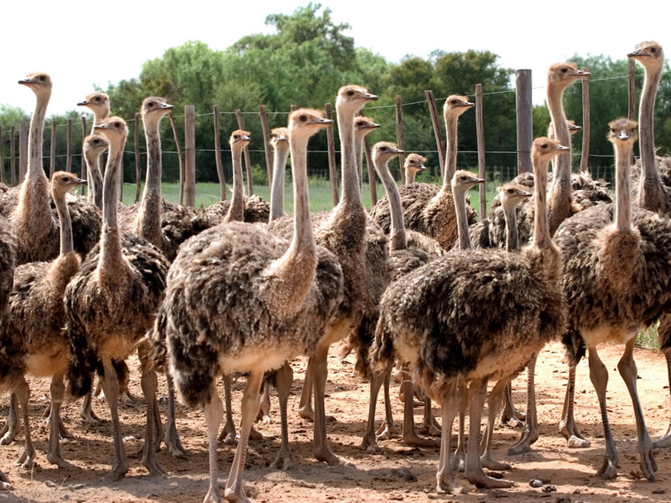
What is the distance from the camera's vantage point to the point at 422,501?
609 cm

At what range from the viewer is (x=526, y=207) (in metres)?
8.23

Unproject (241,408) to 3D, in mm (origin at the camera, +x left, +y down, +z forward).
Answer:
(510, 855, 6154)

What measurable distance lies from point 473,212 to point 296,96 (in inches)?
1575

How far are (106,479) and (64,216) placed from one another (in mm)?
1809

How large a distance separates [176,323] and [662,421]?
12.6 feet

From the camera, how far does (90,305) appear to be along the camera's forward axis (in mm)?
6460

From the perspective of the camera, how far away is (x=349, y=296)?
6926 millimetres

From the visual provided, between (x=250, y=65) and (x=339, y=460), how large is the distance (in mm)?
48982

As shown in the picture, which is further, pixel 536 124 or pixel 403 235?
pixel 536 124

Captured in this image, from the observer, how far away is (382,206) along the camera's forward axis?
1000 centimetres

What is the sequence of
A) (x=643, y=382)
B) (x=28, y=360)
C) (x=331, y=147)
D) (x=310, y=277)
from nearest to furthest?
(x=310, y=277), (x=28, y=360), (x=643, y=382), (x=331, y=147)

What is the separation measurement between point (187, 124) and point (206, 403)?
974 cm

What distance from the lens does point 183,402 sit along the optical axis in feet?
19.8

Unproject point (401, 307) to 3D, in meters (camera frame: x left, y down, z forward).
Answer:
(-0.37, 0.31, 6.29)

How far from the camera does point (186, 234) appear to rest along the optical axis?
353 inches

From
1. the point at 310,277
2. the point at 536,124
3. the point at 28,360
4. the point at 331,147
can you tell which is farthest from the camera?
the point at 536,124

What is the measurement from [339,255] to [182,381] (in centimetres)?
149

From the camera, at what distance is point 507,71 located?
41.1 metres

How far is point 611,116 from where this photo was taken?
125ft

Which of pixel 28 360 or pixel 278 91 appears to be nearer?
pixel 28 360

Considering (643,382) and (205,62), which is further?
(205,62)

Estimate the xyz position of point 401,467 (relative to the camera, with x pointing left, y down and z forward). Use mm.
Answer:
(-406, 1329, 6959)
